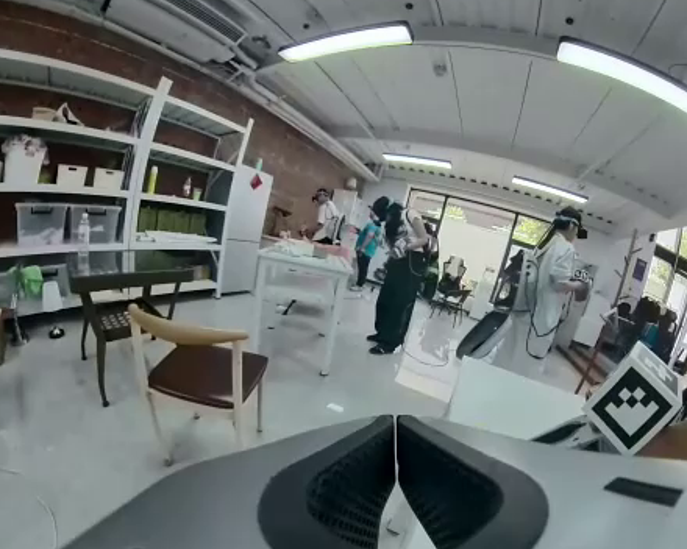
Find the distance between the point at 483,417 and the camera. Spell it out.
thirty centimetres
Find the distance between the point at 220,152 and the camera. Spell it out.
two hundred sixty-seven centimetres
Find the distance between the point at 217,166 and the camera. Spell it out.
two hundred twenty-four centimetres
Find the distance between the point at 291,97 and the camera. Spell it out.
three hundred eighteen centimetres
